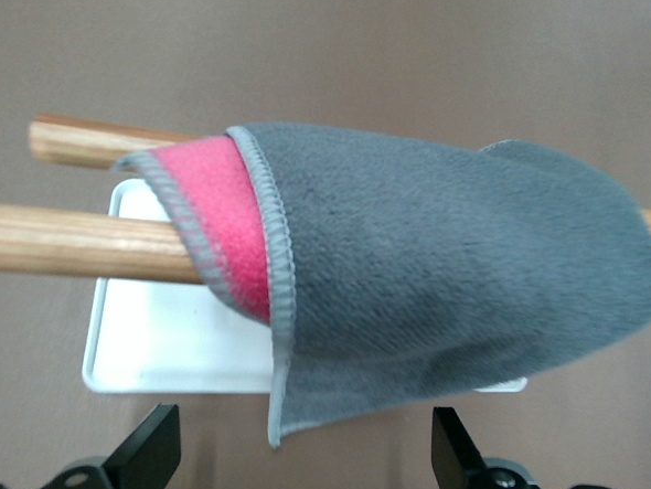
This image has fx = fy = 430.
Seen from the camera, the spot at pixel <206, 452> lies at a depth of 0.203 m.
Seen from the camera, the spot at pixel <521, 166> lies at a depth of 0.142 m.
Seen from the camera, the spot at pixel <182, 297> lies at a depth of 0.220 m.
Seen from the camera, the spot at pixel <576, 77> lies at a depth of 0.353 m.
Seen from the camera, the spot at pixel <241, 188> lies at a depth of 0.107 m.
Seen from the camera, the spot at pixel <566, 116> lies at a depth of 0.337 m.
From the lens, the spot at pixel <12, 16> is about 0.247 m away.
